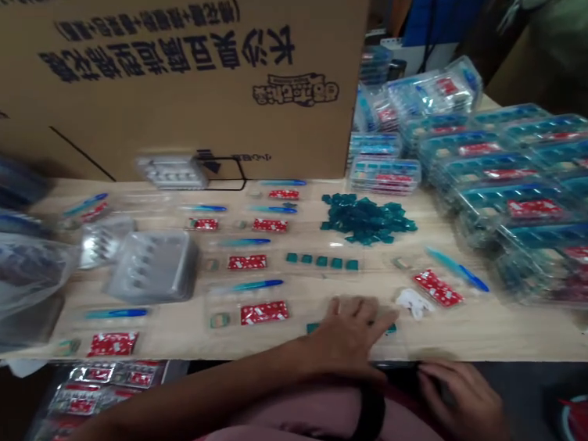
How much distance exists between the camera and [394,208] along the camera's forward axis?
54.1 centimetres

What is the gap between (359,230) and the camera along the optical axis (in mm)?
503

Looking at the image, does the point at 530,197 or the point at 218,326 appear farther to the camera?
the point at 530,197

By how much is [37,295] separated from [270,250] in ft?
1.237

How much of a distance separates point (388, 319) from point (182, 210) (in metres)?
0.514

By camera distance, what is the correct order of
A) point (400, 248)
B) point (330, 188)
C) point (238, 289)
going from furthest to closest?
point (330, 188)
point (400, 248)
point (238, 289)

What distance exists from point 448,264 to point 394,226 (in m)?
0.128

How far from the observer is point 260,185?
2.080ft

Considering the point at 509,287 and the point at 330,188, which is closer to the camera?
the point at 509,287

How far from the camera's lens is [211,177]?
649 millimetres

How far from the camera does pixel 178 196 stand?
629 millimetres

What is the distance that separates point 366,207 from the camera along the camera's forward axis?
53.1cm

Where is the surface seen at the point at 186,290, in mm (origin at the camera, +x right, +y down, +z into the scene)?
(-185, 160, 404)

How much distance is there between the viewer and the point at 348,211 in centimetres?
52.7

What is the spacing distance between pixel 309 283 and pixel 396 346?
0.175m

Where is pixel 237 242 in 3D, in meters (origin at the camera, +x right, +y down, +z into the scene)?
(-0.115, 0.061, 0.498)

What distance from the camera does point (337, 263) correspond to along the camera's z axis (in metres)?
0.446

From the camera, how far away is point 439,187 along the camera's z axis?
52.8 centimetres

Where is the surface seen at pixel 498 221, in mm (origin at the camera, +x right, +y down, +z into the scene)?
(319, 5, 403)

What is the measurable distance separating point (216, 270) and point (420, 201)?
479mm

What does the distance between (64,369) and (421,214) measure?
1.580 meters

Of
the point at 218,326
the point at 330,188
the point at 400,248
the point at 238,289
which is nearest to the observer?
the point at 218,326
